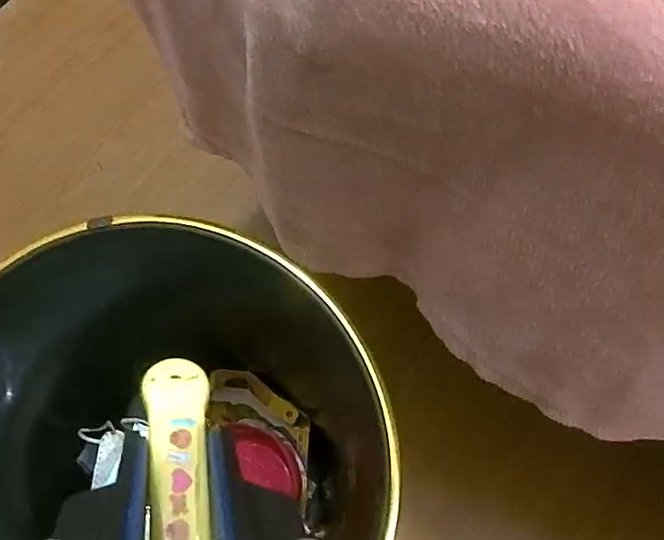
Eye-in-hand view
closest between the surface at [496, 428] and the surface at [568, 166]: the surface at [568, 166]
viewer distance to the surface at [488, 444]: 452 millimetres
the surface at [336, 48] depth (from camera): 173 millimetres
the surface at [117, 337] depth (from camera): 347 millimetres
